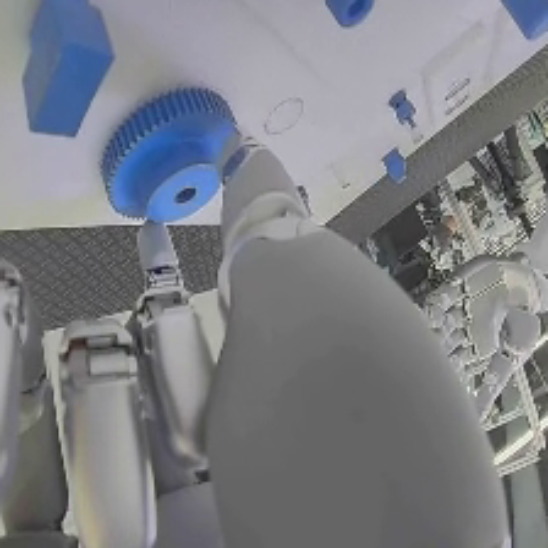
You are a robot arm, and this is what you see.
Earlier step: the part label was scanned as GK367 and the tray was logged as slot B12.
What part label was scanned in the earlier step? GK367
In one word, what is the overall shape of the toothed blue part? Round
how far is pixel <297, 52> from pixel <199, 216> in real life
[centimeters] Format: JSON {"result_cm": 11.7}
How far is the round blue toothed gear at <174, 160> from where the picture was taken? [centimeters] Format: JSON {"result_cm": 11.7}
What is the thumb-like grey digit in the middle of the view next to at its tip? Its tip is next to the blue toothed gear.
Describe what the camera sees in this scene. Grey robotic fingers are touching a blue toothed gear at a white surface, with several other blue parts nearby. A dark textured area borders the white surface. Another grey robotic hand and a cluttered background are visible on the right.
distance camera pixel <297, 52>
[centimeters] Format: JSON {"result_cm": 12.9}
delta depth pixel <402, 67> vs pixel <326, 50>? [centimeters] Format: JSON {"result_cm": 4.8}
